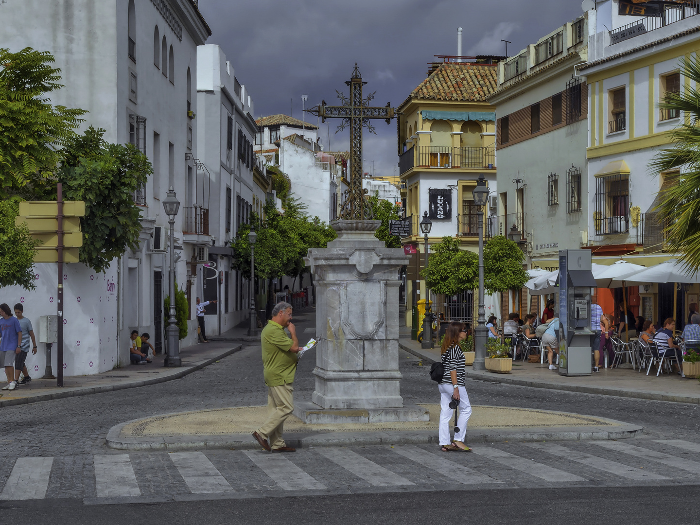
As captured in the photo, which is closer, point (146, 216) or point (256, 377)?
point (256, 377)

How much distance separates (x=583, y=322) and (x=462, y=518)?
45.6ft

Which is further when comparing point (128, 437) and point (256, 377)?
point (256, 377)

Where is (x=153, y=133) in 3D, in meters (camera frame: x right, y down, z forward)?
(-6.07, -3.99, 27.79)

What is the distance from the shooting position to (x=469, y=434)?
1110 cm

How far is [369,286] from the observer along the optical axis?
40.4 feet

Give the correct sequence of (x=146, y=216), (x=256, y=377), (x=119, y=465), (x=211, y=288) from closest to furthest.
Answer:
(x=119, y=465) < (x=256, y=377) < (x=146, y=216) < (x=211, y=288)

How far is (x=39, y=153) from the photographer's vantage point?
20308 mm

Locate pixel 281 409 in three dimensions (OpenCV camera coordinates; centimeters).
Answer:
(-77, 166, 1013)

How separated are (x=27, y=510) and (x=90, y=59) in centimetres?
1780

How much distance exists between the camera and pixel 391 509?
7.35 meters

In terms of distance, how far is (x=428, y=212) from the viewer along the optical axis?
148ft

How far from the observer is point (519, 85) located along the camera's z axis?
118ft

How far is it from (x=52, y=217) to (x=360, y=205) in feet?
26.2

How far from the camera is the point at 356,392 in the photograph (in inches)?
486

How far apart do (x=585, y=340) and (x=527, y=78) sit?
56.9ft

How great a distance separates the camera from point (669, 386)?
17593 millimetres

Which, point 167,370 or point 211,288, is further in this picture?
point 211,288

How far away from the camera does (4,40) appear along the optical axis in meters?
23.0

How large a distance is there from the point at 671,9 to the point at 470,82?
18.5m

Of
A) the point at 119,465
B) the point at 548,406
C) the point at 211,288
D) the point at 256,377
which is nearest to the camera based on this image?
the point at 119,465

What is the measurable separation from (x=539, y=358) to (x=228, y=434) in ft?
50.6

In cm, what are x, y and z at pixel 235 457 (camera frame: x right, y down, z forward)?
(-127, 216, 993)
